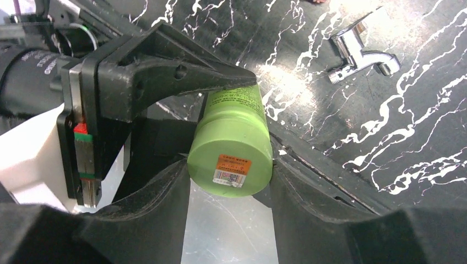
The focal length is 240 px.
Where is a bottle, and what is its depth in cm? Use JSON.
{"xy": [231, 150], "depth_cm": 13.5}
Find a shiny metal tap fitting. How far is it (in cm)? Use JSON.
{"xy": [359, 59], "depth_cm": 29.8}
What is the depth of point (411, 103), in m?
0.323
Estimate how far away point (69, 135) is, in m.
0.102
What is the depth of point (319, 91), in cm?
34.8
